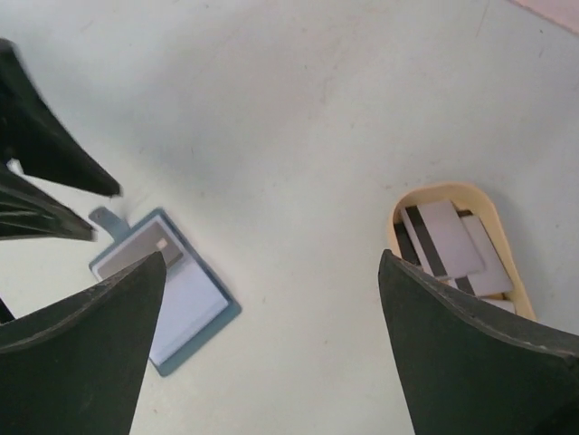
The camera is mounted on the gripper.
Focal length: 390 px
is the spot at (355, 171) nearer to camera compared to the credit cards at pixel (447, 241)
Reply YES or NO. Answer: NO.
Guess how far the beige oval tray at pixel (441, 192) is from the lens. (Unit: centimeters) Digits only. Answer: 40.0
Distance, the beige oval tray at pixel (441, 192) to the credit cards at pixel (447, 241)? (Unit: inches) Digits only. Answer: 2.0
